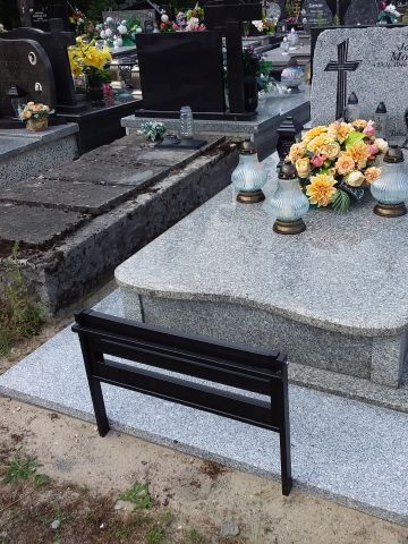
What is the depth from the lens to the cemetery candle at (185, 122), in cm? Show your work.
Opposite edges: (186, 106), (187, 138)
Actual size parallel to the image plane: about 24.8 cm
Apparent size = sqrt((187 - 186)^2 + (138 - 106)^2) = 32 px
Focal length: about 590 px
Depth = focal length * actual size / apparent size = 590 * 24.8 / 32 = 457.2 cm
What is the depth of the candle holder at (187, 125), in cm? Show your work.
Opposite edges: (186, 105), (187, 139)
Actual size parallel to the image plane: about 25.9 cm
Apparent size = sqrt((187 - 186)^2 + (139 - 105)^2) = 34 px
Depth = focal length * actual size / apparent size = 590 * 25.9 / 34 = 449.4 cm
